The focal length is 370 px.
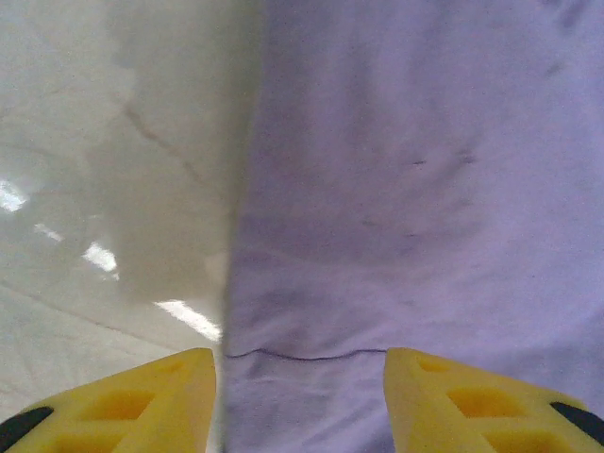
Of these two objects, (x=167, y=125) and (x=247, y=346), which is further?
(x=247, y=346)

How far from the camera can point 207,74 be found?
0.083 meters

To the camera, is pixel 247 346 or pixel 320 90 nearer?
pixel 320 90

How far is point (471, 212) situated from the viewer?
12.0 cm

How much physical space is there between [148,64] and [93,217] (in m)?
0.039

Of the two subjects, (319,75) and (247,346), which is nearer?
(319,75)

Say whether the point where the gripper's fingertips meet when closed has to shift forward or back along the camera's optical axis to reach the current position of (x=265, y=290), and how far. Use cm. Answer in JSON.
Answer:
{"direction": "forward", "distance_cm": 1.9}

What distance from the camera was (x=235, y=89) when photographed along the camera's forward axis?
0.283ft

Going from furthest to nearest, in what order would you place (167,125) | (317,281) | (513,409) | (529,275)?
1. (529,275)
2. (317,281)
3. (167,125)
4. (513,409)

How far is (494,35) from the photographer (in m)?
0.097

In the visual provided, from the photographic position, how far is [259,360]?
12.2 cm

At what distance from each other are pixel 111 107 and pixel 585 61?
5.12 inches

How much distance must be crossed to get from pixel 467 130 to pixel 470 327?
0.077 m

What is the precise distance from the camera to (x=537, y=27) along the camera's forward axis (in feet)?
0.326

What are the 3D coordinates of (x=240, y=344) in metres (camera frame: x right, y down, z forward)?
(-0.018, 0.037, 0.117)

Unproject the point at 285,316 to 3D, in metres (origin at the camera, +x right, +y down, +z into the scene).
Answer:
(-0.004, 0.028, 0.117)

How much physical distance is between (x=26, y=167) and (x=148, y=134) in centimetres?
2.7

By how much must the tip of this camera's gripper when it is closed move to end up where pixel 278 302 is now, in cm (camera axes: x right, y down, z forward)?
(-0.6, -1.2, 2.2)

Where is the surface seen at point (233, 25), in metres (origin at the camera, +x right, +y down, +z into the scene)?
(-0.014, -0.044, 0.081)

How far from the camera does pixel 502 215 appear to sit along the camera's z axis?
124 mm

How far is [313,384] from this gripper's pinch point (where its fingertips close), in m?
0.046

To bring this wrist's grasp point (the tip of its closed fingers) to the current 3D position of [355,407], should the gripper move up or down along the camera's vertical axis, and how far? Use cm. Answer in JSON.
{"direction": "down", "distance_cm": 3.5}

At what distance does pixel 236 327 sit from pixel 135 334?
0.029 meters

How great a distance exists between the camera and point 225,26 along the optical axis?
8.0 cm

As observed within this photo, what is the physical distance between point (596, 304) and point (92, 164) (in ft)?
0.636

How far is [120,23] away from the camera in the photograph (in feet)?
0.247

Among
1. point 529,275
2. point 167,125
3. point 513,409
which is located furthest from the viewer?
point 529,275
